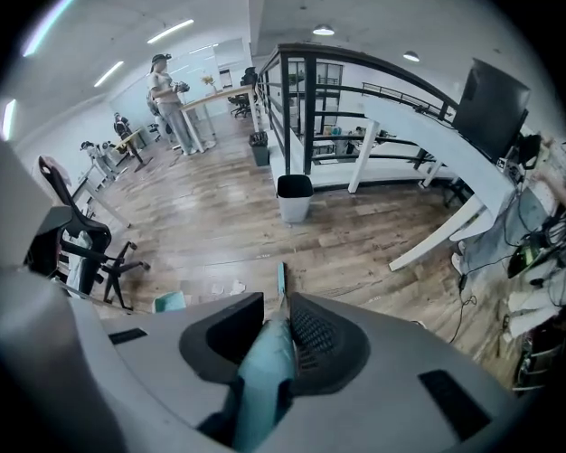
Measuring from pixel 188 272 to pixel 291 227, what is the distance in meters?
0.800

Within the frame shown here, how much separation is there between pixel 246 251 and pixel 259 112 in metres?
3.180

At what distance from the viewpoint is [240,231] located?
97.8cm

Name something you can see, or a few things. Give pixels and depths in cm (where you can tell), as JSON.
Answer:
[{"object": "white waste bin", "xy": [294, 197]}, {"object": "teal dustpan", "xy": [170, 302], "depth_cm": 68.2}]

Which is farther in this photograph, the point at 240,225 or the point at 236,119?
the point at 236,119

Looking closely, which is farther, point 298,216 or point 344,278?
point 298,216

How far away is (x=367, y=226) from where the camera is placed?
37.15 inches

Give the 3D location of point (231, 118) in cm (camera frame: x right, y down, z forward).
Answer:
(-132.6, -284.0, 291.4)

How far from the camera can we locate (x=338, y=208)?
3.447ft

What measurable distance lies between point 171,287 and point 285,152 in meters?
1.279

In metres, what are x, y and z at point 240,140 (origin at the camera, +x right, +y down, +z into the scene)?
(-0.682, -1.381, 1.923)

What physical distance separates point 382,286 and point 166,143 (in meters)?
5.009

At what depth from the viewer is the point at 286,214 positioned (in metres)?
0.921

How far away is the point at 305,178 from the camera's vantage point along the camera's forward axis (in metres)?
0.880

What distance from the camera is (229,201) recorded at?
115.6cm

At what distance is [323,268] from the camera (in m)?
0.800

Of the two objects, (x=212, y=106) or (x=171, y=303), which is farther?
(x=212, y=106)

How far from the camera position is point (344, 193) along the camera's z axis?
114.4cm
